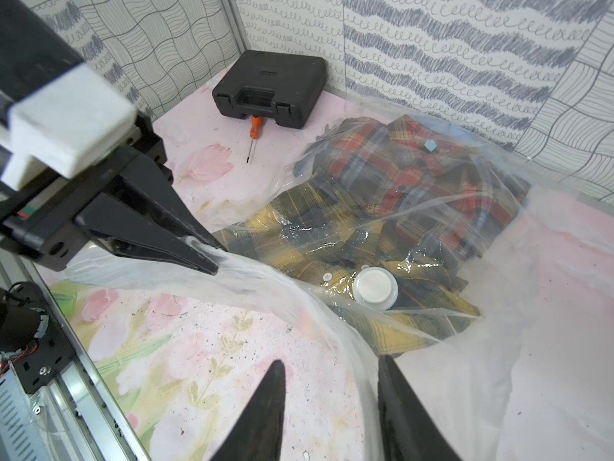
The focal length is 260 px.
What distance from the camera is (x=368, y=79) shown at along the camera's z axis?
1.969 feet

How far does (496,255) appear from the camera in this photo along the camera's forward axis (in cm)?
40.4

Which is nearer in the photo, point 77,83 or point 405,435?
point 405,435

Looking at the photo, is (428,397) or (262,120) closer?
(428,397)

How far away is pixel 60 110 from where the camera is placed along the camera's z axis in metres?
0.094

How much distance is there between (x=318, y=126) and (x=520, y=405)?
589 mm

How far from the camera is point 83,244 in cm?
17.0

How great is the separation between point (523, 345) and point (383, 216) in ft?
0.857

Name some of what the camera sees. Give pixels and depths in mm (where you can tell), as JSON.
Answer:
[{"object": "round white valve cap", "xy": [375, 288]}, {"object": "orange screwdriver", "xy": [255, 128], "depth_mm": 620}, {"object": "yellow plaid folded shirt", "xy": [302, 239]}, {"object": "black plastic case", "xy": [269, 92], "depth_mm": 598}, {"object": "vacuum bag", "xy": [281, 288]}]

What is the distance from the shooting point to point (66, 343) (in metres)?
0.462

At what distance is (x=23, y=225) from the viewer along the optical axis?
141 millimetres

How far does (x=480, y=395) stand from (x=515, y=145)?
423 millimetres

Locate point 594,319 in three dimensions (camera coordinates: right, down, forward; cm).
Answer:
(41.6, 12.0, 34.0)

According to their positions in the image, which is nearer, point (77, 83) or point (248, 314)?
point (77, 83)

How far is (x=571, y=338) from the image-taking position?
0.336 m

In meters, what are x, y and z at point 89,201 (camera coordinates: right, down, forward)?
(-0.120, -0.015, 0.154)

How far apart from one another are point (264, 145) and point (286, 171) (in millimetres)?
99

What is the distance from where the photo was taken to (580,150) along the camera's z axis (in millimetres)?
397
